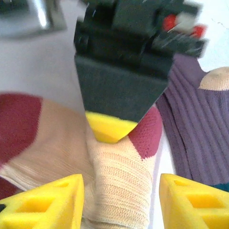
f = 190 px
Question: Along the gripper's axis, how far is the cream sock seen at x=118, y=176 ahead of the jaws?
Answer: It's 2.4 cm.

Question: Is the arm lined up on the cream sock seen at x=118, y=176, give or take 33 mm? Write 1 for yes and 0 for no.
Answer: 1

